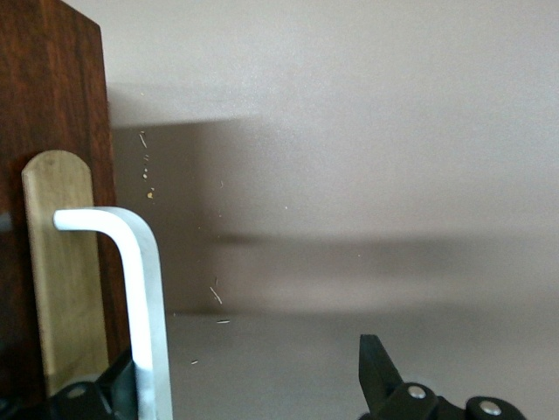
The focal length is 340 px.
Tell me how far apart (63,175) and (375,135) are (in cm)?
20.3

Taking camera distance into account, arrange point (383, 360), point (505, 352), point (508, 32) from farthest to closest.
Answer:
point (505, 352) > point (508, 32) > point (383, 360)

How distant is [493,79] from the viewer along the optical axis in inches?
9.39

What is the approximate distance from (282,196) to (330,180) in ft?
0.130

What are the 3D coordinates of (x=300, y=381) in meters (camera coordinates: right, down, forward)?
(0.016, 0.143, 0.287)

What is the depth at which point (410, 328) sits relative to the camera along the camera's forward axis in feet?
0.881

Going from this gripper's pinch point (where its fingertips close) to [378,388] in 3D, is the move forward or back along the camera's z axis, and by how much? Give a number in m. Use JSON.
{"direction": "back", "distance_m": 0.047}

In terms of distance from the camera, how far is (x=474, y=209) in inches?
9.88

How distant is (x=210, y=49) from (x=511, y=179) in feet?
0.807

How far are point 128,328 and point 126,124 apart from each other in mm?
180

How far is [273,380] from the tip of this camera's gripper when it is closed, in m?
0.149

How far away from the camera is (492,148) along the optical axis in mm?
244

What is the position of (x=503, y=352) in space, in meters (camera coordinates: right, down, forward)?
(0.172, 0.107, 0.261)

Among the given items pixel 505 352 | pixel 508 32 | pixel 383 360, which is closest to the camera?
pixel 383 360

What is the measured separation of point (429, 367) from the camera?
270mm

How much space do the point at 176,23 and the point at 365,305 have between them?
0.879 feet

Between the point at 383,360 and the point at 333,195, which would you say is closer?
the point at 383,360

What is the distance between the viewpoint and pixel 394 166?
25.5cm

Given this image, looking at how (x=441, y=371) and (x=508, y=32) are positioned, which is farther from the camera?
(x=441, y=371)

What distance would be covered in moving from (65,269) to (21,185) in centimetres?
3.4

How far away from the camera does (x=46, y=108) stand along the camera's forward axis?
0.443 ft

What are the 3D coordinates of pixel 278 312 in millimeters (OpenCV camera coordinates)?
(-3, 82, 282)

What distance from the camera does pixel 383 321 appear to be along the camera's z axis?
0.271m

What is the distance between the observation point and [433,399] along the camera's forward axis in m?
0.100

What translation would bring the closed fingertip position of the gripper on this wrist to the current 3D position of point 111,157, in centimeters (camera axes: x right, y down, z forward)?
(-7.5, -9.0, 0.3)

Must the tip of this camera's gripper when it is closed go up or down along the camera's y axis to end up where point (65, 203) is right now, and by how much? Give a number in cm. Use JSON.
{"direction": "up", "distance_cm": 6.6}

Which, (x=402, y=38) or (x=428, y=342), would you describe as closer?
(x=402, y=38)
